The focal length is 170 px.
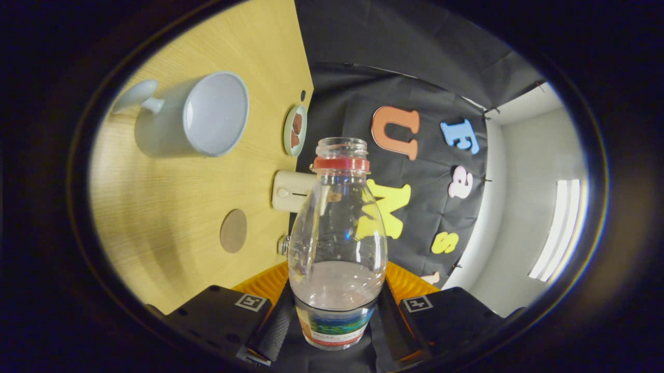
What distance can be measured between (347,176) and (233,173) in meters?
0.261

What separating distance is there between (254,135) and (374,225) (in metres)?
0.337

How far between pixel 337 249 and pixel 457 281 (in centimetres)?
201.6

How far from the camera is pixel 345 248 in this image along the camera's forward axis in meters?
0.083

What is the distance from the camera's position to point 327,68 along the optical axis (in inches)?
27.81

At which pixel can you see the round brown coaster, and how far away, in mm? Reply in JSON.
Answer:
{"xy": [233, 231], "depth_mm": 282}

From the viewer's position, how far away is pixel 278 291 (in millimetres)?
81

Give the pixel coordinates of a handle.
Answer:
(142, 91)

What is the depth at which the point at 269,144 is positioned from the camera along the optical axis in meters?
0.402

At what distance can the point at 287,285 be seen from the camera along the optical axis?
89mm

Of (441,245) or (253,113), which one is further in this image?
(441,245)

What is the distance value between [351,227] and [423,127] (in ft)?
3.345

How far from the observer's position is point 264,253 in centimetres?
45.2

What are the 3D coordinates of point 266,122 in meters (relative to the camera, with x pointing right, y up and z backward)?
(-0.168, 0.195, -0.351)

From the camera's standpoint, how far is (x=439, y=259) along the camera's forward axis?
1048 millimetres

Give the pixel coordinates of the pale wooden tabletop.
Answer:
(171, 217)

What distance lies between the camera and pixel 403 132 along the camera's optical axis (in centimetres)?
83.3

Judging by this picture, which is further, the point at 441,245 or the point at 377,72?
the point at 441,245

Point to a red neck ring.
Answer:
(342, 165)

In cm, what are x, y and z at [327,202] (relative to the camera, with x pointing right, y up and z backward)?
(-0.5, -0.6, -9.0)

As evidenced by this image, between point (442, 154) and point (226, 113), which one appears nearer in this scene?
point (226, 113)
